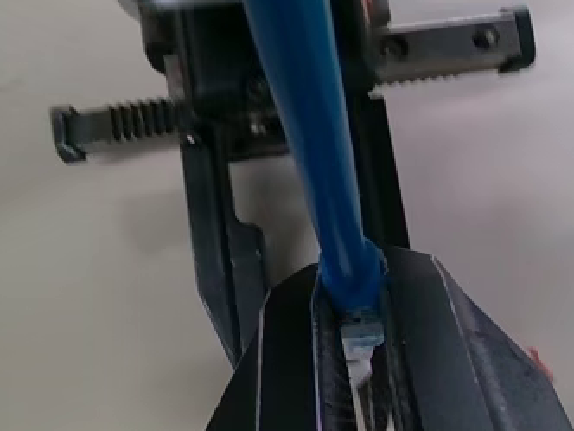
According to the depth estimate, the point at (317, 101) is 6.2 cm from the camera.
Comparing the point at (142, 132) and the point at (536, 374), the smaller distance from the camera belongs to the point at (536, 374).
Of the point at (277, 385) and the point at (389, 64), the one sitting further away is the point at (389, 64).
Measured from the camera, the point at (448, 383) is 6.7 cm away.
